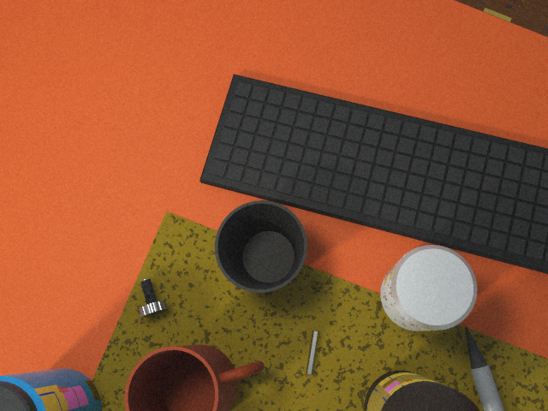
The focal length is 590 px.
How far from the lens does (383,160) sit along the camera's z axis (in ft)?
2.082

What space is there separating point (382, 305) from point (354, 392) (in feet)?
0.306

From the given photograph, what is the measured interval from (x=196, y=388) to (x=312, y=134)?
0.294 metres

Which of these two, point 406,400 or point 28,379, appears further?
point 28,379

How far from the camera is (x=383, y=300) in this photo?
0.594m

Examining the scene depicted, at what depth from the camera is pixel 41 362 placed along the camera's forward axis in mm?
636

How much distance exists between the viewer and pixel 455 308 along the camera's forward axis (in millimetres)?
505

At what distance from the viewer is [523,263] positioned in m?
0.602

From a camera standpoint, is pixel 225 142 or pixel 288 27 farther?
pixel 288 27

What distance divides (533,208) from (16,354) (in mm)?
569

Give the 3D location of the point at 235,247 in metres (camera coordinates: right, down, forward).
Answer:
(-0.039, 0.043, 0.614)

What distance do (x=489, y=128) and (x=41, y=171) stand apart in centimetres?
50.7

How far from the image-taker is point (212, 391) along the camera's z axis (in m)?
0.610

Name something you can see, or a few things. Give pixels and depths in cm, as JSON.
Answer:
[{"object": "bolt", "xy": [151, 300], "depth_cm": 62.1}, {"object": "mug", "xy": [185, 380], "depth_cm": 61.5}, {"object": "cup", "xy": [260, 247], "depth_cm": 63.8}, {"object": "keyboard", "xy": [419, 179], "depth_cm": 62.7}]

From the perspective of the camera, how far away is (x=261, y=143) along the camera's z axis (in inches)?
25.61

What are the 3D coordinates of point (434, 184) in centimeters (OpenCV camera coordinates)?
(17.0, -2.2, 62.4)

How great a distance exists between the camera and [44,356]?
25.09 inches
